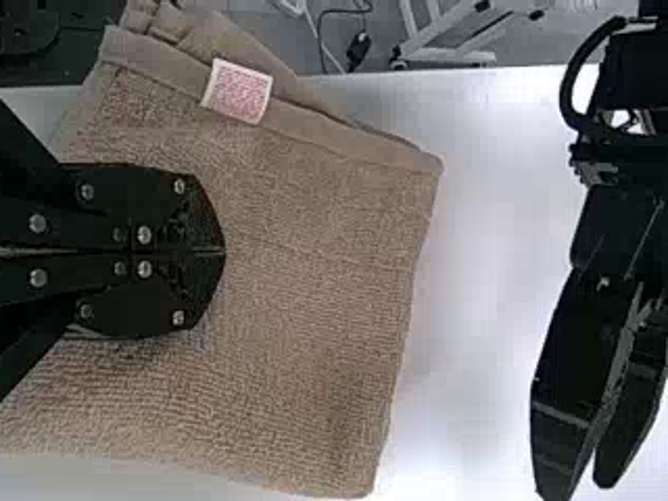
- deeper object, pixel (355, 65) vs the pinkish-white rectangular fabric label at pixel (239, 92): Pixel (355, 65).
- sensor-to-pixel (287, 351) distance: 21.9 centimeters.
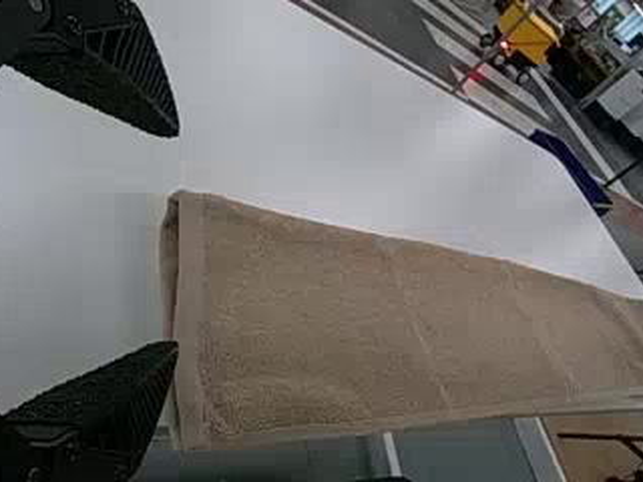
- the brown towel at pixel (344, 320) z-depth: 33.5 centimeters.
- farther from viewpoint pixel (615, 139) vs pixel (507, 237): Pixel (615, 139).
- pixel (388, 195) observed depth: 47.5 centimeters.
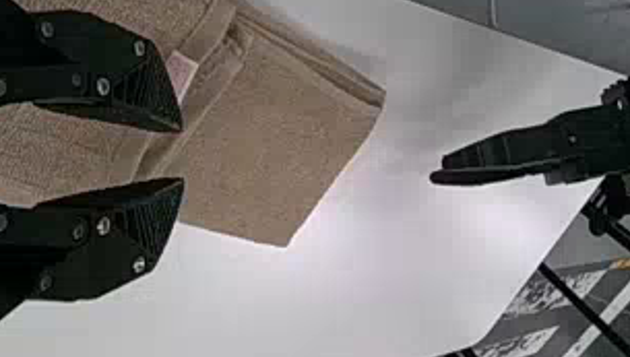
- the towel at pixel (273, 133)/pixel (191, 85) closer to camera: Pixel (191, 85).
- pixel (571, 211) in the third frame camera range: 75.6 centimeters.
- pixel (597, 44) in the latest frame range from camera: 186.4 centimeters.
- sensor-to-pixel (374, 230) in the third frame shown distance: 53.2 centimeters.
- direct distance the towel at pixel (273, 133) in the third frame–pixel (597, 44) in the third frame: 204.1 centimeters.
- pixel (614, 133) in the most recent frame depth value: 30.8 centimeters.
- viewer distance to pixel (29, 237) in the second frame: 24.3 centimeters.
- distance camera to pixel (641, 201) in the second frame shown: 559.1 centimeters.
